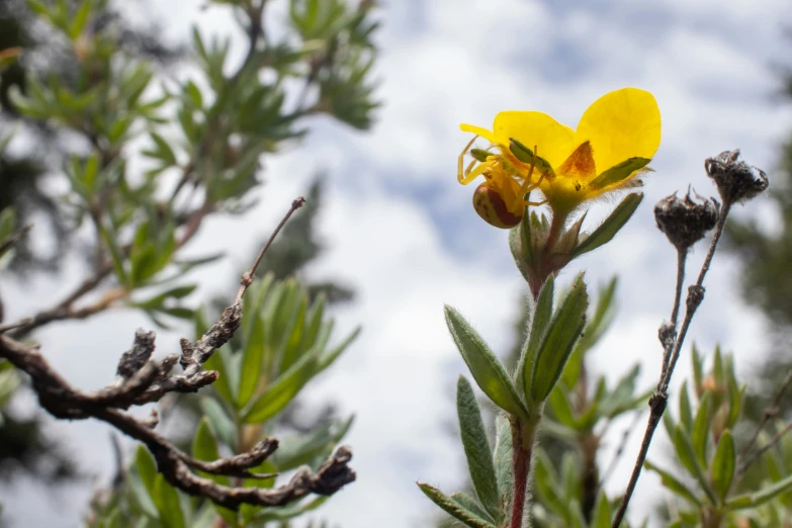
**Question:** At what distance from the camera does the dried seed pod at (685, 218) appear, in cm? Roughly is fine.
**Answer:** roughly 11 cm

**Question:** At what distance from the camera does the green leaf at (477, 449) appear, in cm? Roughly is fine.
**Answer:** roughly 11 cm

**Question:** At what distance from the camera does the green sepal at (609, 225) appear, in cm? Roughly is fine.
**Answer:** roughly 11 cm

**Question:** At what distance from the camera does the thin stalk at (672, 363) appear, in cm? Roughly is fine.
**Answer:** roughly 10 cm

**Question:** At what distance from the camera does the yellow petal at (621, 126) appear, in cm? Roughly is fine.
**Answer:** roughly 11 cm

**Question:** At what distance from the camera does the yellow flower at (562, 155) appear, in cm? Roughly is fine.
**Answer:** roughly 12 cm

